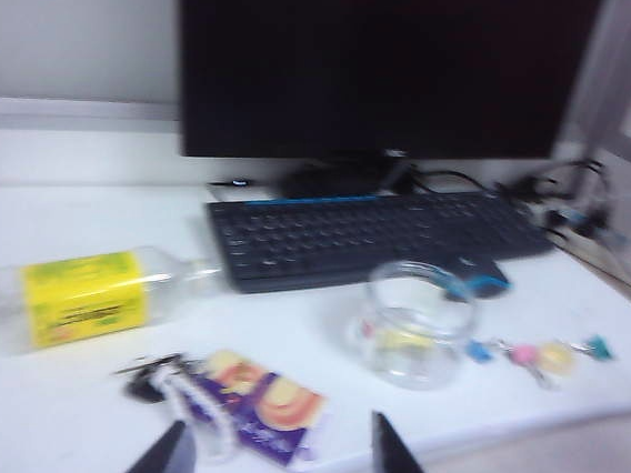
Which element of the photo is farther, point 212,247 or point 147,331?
point 212,247

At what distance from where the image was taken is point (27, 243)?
1.731 feet

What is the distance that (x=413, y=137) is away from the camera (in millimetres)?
664

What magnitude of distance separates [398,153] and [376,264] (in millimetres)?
189

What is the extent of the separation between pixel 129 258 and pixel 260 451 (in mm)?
193

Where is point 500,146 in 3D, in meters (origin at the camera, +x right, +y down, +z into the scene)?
(0.266, -0.130, 0.718)

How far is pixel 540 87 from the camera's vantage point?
0.69 m

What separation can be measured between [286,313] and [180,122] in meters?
0.24

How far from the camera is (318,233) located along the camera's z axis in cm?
58.0

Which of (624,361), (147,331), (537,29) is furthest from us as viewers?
(537,29)

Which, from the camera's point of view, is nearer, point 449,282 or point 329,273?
point 449,282

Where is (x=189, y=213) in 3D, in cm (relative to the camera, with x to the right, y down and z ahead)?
(-15.6, -2.8, 62.9)

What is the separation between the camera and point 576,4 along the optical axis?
2.086 ft

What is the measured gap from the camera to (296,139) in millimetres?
614

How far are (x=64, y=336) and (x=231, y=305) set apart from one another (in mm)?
143

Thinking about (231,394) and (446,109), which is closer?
(231,394)

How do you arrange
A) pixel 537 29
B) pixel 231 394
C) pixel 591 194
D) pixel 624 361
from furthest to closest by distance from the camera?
1. pixel 591 194
2. pixel 537 29
3. pixel 624 361
4. pixel 231 394

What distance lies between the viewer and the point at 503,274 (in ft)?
1.86

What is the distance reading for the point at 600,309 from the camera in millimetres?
578

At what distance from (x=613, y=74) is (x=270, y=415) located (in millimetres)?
861

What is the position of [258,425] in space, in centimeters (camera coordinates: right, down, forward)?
(-4.1, 13.7, 36.9)

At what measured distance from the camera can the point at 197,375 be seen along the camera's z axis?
39.7 cm

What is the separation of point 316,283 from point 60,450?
267 mm
